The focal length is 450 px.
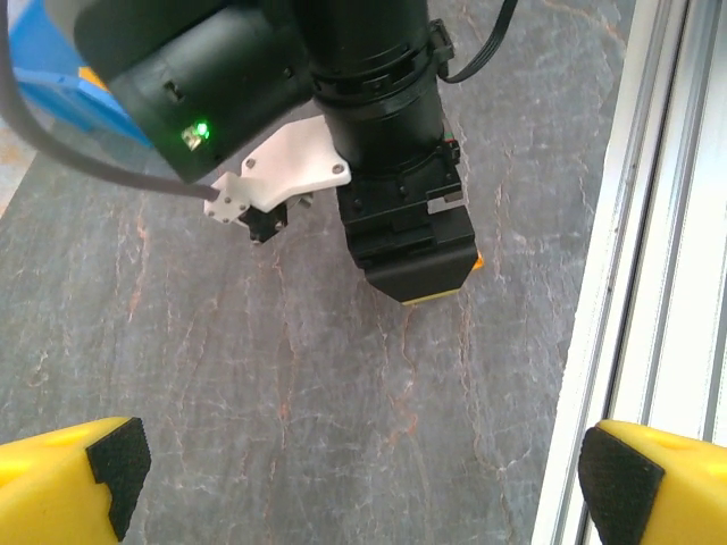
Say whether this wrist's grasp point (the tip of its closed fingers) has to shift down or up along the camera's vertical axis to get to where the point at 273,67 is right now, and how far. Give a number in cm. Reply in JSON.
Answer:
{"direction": "up", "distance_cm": 10.4}

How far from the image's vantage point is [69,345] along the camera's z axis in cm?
45.7

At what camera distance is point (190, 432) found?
0.37 m

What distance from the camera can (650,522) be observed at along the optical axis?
7.3 cm

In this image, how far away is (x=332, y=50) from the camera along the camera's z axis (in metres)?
0.17

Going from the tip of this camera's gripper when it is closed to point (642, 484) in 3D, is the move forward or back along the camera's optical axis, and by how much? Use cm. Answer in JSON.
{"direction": "back", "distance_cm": 1.9}

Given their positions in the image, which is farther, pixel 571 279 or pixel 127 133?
pixel 127 133

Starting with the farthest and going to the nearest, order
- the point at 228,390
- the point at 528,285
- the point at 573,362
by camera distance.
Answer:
the point at 228,390, the point at 528,285, the point at 573,362

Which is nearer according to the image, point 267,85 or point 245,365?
point 267,85

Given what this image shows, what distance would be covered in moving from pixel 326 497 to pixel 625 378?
209 mm

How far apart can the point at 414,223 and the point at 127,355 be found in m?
0.33

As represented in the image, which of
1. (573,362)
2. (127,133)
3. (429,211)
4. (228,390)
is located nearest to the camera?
(429,211)

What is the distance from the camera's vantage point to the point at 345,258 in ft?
1.21

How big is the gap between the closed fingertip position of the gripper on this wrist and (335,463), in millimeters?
242

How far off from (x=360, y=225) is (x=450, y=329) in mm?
134

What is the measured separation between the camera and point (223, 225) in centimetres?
43.5

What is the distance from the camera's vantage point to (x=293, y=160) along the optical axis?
233 millimetres

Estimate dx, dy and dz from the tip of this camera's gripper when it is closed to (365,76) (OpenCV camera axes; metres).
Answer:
(0.002, -0.113, 0.083)

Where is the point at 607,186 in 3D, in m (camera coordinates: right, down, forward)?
(0.175, -0.061, 0.311)

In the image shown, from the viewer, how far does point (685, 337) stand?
263mm

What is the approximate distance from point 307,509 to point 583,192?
296mm

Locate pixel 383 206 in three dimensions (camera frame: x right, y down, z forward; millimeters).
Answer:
(12, -32, 215)

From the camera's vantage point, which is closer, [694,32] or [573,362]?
[573,362]

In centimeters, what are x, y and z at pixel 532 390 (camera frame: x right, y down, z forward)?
(11.1, 7.4, 28.4)

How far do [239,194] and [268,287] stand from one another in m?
0.17

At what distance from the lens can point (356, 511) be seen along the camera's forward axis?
297 millimetres

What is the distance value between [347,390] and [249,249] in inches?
6.45
